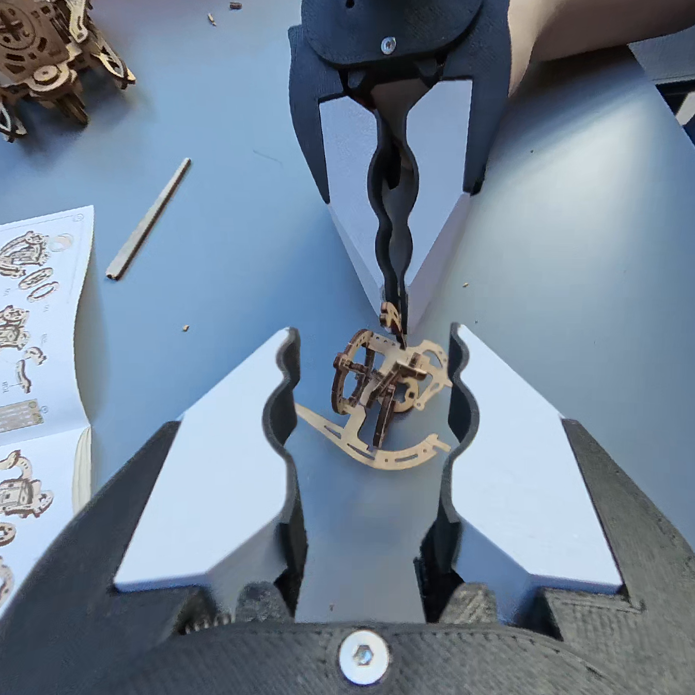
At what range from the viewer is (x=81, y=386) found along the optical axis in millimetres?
236

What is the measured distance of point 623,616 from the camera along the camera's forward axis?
0.053 m

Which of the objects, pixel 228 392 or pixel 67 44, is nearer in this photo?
pixel 228 392

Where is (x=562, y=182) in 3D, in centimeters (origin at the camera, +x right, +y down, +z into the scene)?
(13.4, -10.2, 25.4)

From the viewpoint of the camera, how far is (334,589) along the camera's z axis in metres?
0.181

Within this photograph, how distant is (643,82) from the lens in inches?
10.95

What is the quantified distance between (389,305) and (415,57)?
3.78 inches

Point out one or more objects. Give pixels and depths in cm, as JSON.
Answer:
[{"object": "grey table", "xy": [605, 354], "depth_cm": 20.8}, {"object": "wooden sub-assembly", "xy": [382, 395], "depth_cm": 17.7}, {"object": "wooden stick", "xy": [147, 220], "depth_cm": 27.2}, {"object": "finished wooden model", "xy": [4, 32], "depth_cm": 27.4}]

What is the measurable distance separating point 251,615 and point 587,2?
1.125 feet

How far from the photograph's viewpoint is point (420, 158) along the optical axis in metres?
0.171

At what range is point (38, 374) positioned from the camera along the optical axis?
0.742 ft

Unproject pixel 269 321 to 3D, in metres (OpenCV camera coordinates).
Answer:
(-0.043, -0.014, 0.239)

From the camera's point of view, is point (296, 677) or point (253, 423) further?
point (253, 423)

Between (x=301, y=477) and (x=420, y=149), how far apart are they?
0.156 meters

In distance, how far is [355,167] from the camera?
18.1 centimetres

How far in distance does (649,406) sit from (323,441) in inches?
6.40

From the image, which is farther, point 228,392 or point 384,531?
point 384,531

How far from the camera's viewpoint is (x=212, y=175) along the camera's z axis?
11.26 inches
